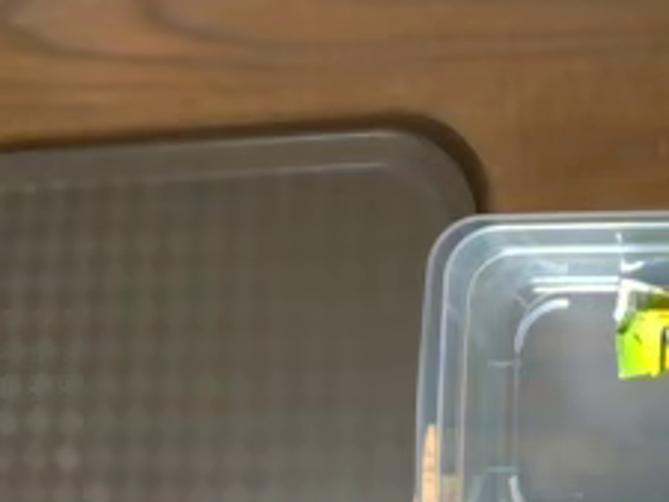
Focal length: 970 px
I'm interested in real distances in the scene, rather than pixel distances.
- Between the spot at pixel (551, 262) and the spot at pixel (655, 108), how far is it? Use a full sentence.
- Measured point to point, the spot at pixel (655, 108) and the spot at pixel (551, 262) are 10.5 centimetres apart.
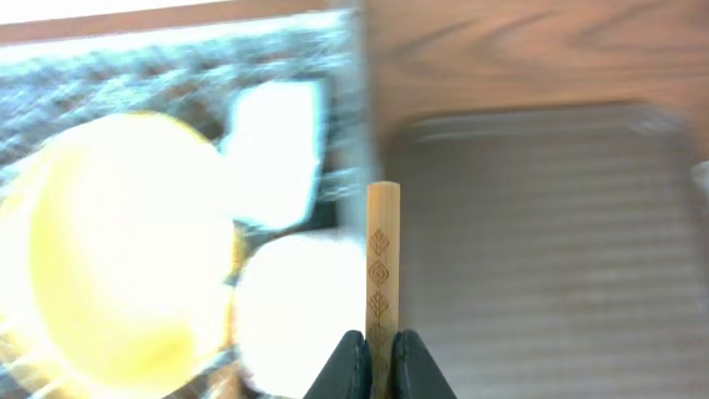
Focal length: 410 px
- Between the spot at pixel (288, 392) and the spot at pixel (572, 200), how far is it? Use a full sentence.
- Measured point to point, the spot at pixel (572, 200) and the spot at pixel (288, 392) are 30.1 centimetres apart.
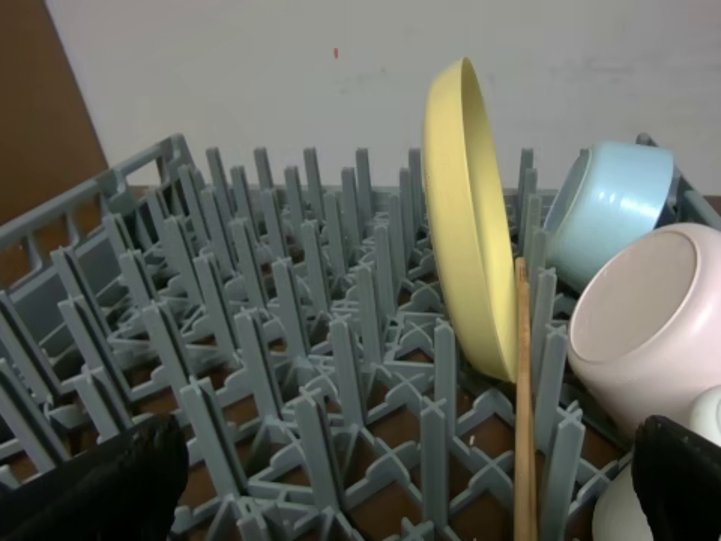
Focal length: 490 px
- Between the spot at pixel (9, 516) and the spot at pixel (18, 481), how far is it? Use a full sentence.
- Measured point to point, the spot at pixel (18, 481) and the spot at pixel (9, 516) are 29.1 centimetres apart.
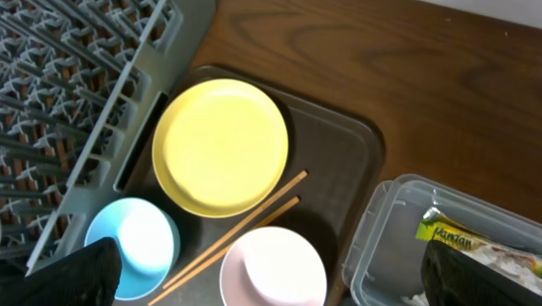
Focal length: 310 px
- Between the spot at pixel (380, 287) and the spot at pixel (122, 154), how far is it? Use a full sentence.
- Measured point to point, the spot at pixel (122, 154) and the spot at pixel (380, 287) are 36.1 centimetres apart.
